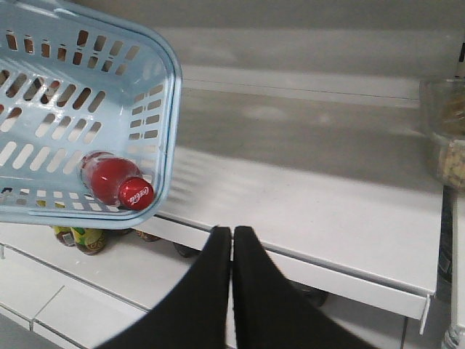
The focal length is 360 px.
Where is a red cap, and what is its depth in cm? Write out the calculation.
Location: (136, 194)
Edges: (124, 181), (148, 206)
Size in the image = sqrt((148 - 124)**2 + (206 - 181)**2) = 35 px
Actual size ~ 3.4 cm
Depth = focal length * actual size / size in the image = 360 * 3.4 / 35 = 35.0 cm
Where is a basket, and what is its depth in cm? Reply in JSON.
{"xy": [91, 80], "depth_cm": 49.6}
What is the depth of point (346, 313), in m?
0.627
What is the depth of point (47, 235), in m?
0.839
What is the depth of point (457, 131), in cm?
37.1
